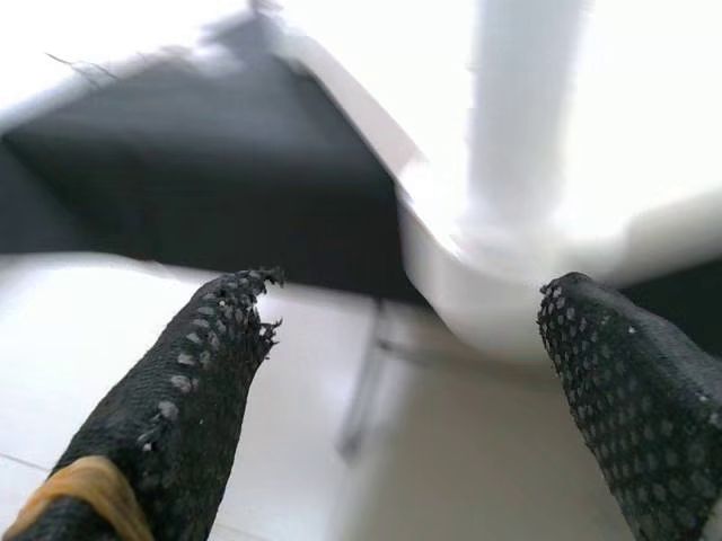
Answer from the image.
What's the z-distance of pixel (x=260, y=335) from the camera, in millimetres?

89mm.

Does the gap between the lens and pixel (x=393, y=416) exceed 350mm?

Yes.

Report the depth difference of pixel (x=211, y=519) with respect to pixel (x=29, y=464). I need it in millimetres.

-751mm.

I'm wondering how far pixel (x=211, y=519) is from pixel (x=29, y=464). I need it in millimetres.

1001mm.

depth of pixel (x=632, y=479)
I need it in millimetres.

67mm.

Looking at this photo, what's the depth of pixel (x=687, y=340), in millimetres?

67mm.

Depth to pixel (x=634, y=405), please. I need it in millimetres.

67mm.

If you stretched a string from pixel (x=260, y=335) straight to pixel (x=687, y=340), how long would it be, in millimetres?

71mm.

